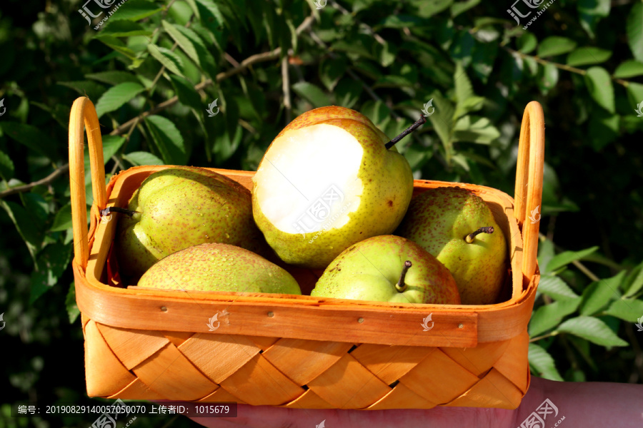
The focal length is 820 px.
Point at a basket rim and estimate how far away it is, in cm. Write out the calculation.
Pixel: (258, 301)
Opposite edges: (76, 276), (529, 301)
Span in the image = √((529 - 76)² + (301 - 276)²) = 454 px
Real span ≈ 22.3 cm
Depth = focal length · real span / span in the image = 820 · 22.3 / 454 = 40.3 cm
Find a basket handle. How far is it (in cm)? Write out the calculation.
Pixel: (529, 184)
Opposite edges: (526, 282), (532, 101)
Span in the image = √((532 - 526)² + (282 - 101)²) = 181 px
Real span ≈ 9.5 cm
Depth = focal length · real span / span in the image = 820 · 9.5 / 181 = 43.0 cm
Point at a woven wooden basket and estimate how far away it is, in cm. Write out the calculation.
Pixel: (301, 325)
Opposite edges: (80, 307), (526, 332)
Span in the image = √((526 - 80)² + (332 - 307)²) = 447 px
Real span ≈ 22.5 cm
Depth = focal length · real span / span in the image = 820 · 22.5 / 447 = 41.3 cm
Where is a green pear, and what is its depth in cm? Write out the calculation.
Pixel: (329, 186)
Opposite edges: (266, 237), (422, 118)
Span in the image = √((422 - 266)² + (237 - 118)²) = 196 px
Real span ≈ 11.3 cm
Depth = focal length · real span / span in the image = 820 · 11.3 / 196 = 47.3 cm
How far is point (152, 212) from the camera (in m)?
0.485
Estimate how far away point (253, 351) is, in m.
0.410
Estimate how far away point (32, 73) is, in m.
0.682
